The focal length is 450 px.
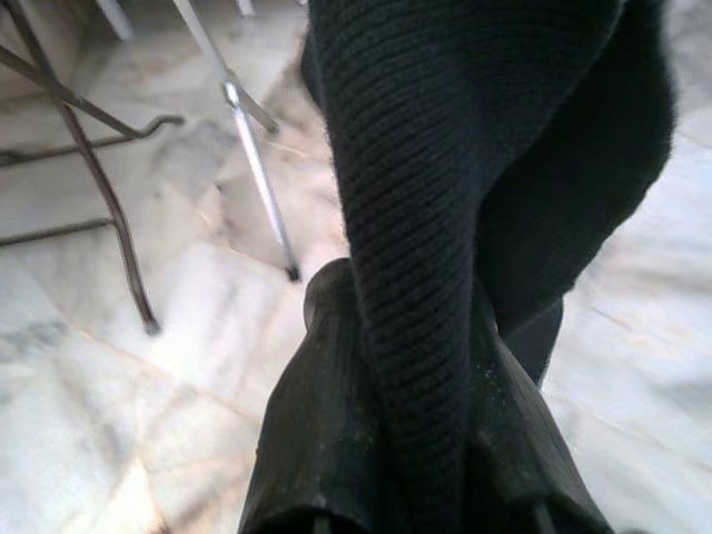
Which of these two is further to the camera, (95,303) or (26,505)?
(95,303)

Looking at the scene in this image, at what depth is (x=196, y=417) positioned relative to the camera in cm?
81.3

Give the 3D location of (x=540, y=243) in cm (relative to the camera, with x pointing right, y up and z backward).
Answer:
(3.8, 0.5, -9.3)

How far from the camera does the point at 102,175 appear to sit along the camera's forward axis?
0.828 metres

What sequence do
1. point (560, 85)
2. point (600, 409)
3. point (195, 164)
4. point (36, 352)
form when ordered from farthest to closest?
point (195, 164) > point (36, 352) > point (600, 409) > point (560, 85)

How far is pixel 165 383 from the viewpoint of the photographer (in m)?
0.851

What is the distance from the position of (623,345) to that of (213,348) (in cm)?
76.0

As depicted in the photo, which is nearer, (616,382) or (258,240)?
(616,382)

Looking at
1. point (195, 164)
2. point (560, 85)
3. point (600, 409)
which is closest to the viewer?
point (560, 85)

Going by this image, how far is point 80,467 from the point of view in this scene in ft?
2.615

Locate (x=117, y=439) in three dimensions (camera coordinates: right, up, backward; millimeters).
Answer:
(-437, -312, -811)

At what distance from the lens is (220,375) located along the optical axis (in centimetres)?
84.5

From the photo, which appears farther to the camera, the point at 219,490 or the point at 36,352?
the point at 36,352

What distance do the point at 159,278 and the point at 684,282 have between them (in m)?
1.050

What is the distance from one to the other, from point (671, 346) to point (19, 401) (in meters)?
1.224

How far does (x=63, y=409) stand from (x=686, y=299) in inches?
46.88

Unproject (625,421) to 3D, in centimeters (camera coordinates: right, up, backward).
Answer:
(44.1, -24.9, -73.0)

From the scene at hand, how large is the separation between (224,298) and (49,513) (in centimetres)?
46.8

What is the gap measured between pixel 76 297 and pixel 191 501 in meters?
0.515

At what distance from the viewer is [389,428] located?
0.058 meters

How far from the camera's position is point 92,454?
805 millimetres

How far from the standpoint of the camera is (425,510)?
5.7cm

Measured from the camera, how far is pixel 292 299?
90.2cm
